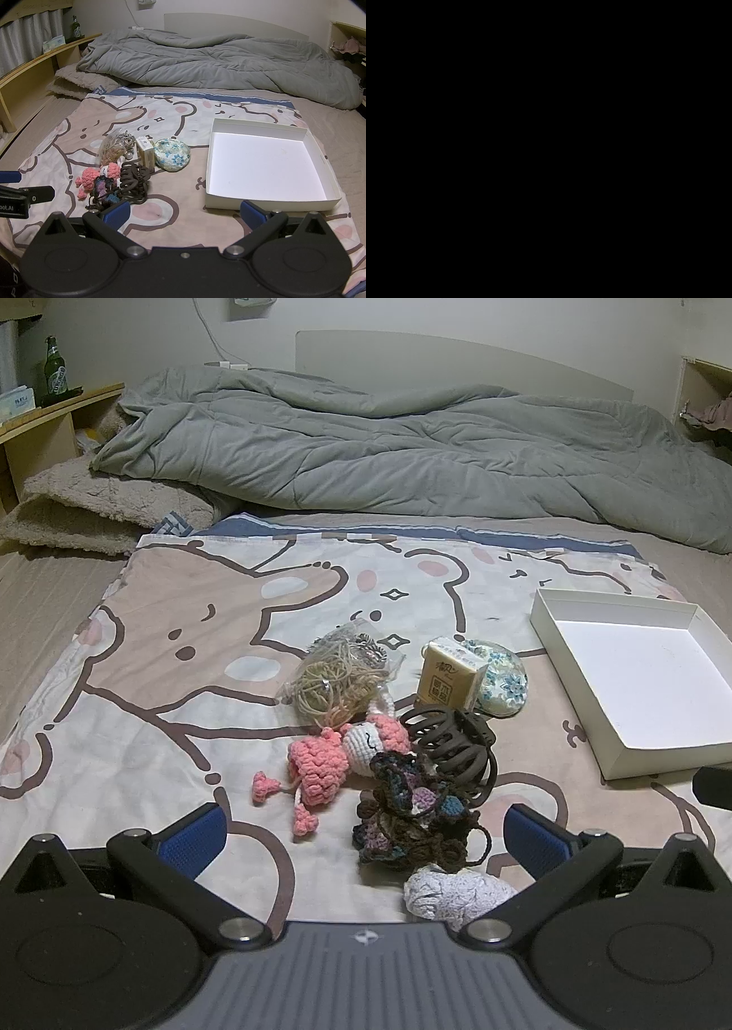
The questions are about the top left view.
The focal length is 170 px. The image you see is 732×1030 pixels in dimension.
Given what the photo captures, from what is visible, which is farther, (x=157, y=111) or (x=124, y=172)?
(x=157, y=111)

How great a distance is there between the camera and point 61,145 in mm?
486

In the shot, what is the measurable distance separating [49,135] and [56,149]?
0.102m

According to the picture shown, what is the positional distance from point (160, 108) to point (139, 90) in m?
0.311

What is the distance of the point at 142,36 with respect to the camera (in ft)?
2.844

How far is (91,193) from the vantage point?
30.8cm

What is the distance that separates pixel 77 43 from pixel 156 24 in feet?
2.036

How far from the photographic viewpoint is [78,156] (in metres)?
0.449

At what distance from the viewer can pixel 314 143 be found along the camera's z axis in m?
0.398

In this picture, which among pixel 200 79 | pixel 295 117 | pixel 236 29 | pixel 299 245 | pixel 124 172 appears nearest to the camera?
pixel 299 245

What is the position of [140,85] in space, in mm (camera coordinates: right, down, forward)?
(-260, -409, 862)

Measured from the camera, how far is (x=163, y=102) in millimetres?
638

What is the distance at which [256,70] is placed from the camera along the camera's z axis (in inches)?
29.44

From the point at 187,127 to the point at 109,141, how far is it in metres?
0.244

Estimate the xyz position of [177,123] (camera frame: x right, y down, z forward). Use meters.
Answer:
(-0.030, -0.116, 0.549)

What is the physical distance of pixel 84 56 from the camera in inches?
25.75

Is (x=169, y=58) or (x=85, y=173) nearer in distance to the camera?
(x=85, y=173)

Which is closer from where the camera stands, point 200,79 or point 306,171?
point 306,171

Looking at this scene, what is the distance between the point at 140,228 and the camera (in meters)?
0.298

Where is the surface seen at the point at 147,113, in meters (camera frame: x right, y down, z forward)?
(-0.143, -0.165, 0.596)

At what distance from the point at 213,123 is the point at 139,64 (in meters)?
0.564

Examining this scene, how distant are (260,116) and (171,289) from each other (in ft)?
2.091

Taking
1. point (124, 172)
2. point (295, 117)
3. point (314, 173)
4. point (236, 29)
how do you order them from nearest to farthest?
point (124, 172), point (314, 173), point (295, 117), point (236, 29)
